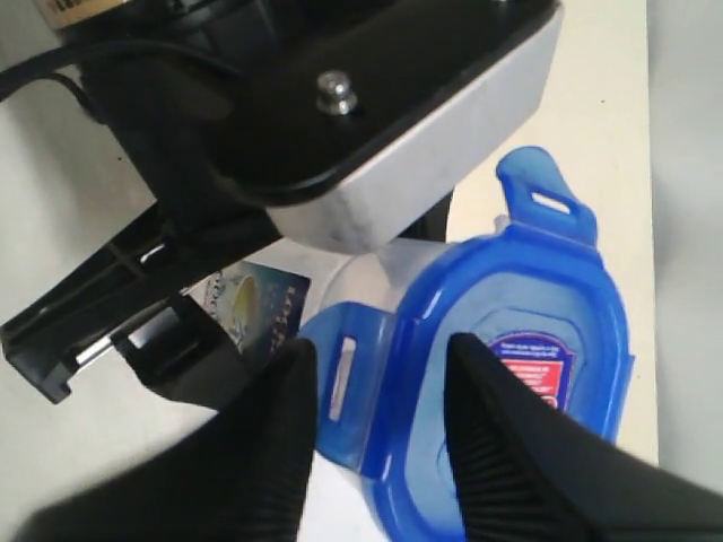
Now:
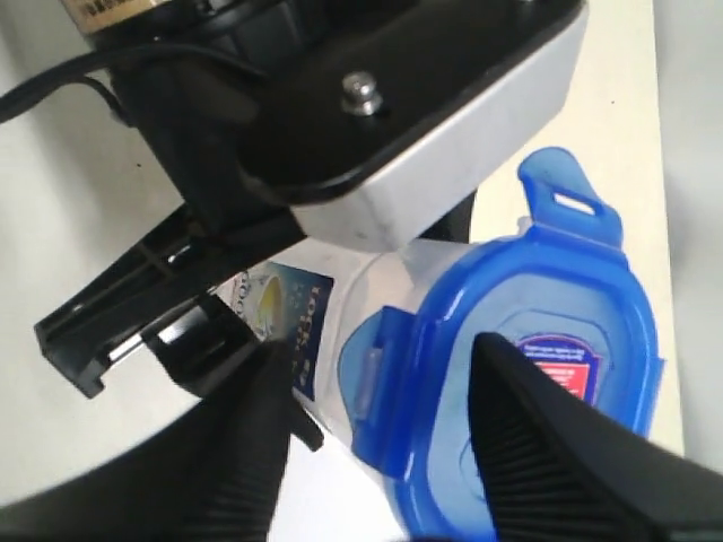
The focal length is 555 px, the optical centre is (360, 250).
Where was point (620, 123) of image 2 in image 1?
[610, 122]
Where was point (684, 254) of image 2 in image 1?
[667, 254]
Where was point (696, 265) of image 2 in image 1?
[679, 266]
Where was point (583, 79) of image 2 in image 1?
[575, 77]
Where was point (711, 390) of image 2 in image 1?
[689, 389]
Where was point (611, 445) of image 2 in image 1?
on the gripper
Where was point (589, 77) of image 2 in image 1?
[580, 74]
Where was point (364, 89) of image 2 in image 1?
moved
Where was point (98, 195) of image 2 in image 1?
[70, 192]
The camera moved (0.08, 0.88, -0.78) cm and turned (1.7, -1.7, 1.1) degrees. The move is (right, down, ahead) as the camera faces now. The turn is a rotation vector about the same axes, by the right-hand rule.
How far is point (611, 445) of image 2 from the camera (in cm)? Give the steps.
In image 1: it moves with the camera, so can't triangulate
Depth: about 7.4 cm
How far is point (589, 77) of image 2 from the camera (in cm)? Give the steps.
In image 1: (580, 74)
Lens distortion: small
Corrected for the turn = (580, 74) rotated by (-1.7, 1.7, -1.1) degrees = (594, 86)
Shift in y = 86 - 77 = 9 px, too small to triangulate
Depth: about 39.7 cm
